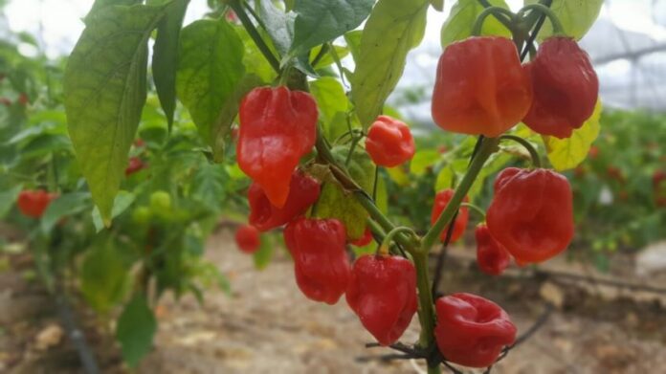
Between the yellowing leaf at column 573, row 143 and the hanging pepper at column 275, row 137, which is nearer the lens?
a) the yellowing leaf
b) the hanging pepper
b

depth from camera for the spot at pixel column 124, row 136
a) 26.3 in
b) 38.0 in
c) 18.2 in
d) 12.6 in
c

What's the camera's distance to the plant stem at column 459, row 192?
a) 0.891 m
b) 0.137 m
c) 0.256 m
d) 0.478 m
d

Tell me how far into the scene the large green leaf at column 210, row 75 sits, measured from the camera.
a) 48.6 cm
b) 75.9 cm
a

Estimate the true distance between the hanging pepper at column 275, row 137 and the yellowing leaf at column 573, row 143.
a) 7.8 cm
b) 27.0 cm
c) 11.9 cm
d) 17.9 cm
d

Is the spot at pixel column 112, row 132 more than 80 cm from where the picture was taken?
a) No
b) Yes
a

